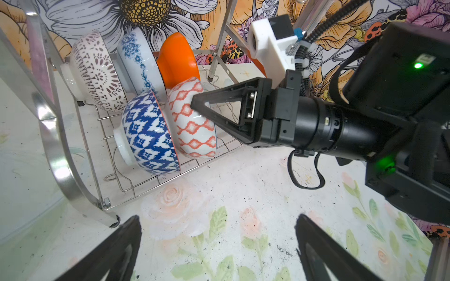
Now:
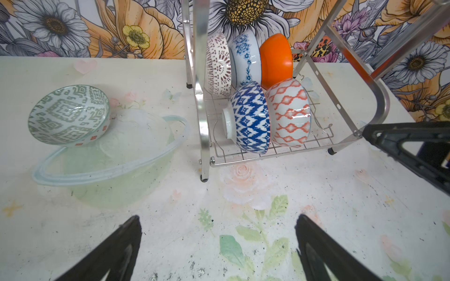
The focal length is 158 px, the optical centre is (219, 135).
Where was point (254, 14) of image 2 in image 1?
[158, 14]
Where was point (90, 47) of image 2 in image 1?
out of view
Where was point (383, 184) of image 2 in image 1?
[302, 165]
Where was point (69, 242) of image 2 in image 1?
out of view
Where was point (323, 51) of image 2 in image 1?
[237, 53]
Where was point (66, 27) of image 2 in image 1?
out of view
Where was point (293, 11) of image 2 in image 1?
[200, 13]
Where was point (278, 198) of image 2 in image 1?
[216, 212]
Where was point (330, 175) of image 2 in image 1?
[261, 170]
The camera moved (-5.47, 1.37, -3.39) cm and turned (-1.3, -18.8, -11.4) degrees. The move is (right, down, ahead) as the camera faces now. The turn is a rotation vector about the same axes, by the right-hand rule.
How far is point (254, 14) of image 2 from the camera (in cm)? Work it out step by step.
In image 1: (158, 14)
Lens distortion: small, but non-square pixels can throw off triangulation
Depth by eye ≈ 40.6 cm
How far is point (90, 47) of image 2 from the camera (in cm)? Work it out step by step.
In image 1: out of view, so can't triangulate
Depth by eye ≈ 41.5 cm
